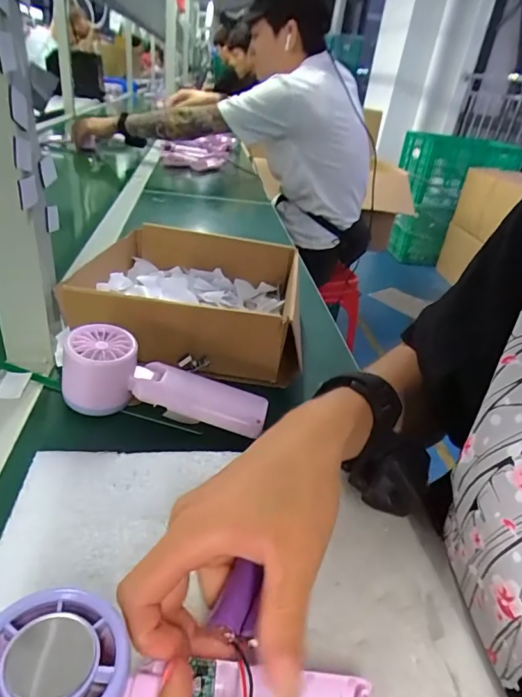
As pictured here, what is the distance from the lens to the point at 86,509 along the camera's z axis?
0.280m

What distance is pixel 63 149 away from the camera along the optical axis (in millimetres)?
1317

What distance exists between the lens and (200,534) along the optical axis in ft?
0.643

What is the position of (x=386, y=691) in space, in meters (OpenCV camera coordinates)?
(0.060, 0.165, 0.216)

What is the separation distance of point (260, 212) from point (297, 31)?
566mm

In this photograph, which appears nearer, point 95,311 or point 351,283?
point 95,311

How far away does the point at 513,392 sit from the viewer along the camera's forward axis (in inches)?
8.61

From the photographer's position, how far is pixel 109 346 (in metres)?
0.353

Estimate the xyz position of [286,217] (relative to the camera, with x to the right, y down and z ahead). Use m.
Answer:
(0.078, -0.403, 1.379)

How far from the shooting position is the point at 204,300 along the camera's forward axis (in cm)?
52.8

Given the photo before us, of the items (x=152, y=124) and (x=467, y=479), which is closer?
(x=467, y=479)

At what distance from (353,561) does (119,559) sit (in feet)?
0.452

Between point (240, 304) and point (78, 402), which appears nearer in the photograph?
point (78, 402)

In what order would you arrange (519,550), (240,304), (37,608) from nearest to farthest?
(37,608), (519,550), (240,304)

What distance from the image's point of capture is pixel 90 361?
1.086ft

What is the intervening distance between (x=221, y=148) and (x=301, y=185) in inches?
20.37

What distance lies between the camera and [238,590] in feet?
0.700

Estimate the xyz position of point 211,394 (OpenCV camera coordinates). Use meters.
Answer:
(-0.041, 0.037, 0.367)

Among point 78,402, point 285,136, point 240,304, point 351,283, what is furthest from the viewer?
point 351,283

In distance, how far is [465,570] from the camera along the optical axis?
0.238 metres

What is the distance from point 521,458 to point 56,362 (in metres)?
0.371

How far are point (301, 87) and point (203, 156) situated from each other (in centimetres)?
32.9

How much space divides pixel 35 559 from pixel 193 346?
21.3cm
